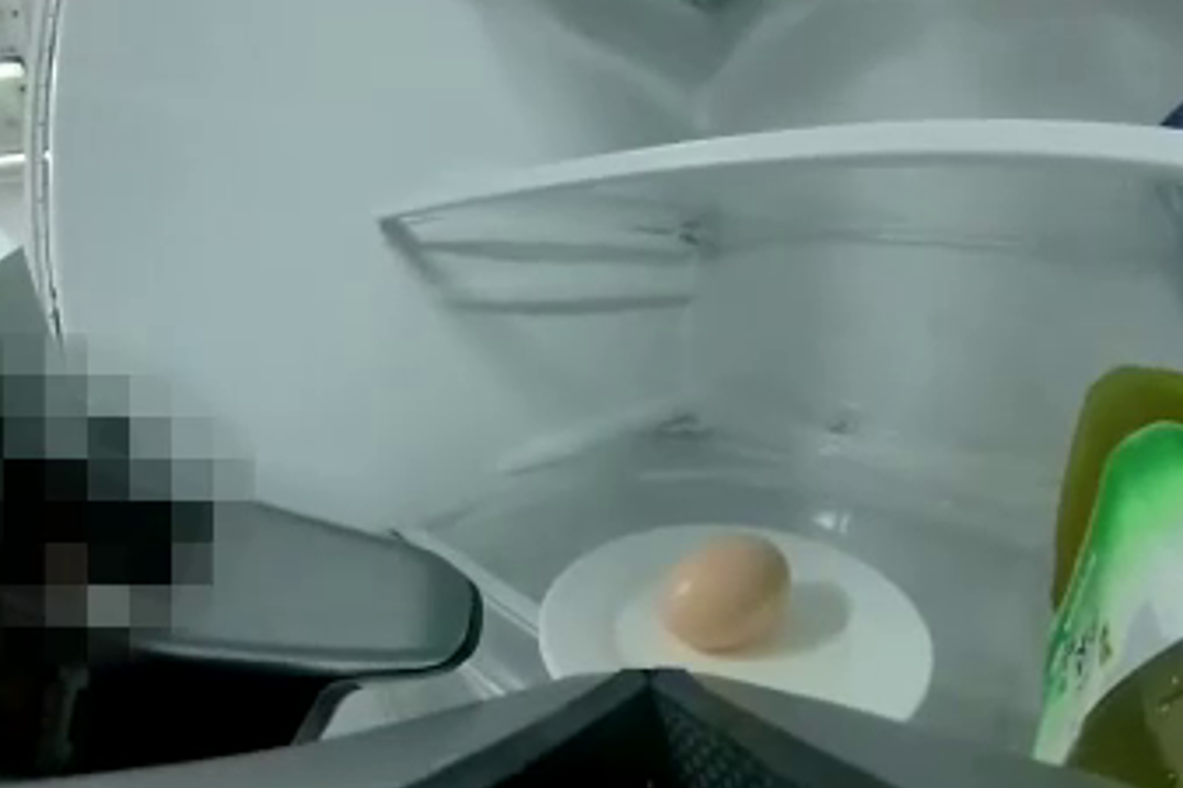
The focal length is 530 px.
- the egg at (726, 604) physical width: 4.5 cm
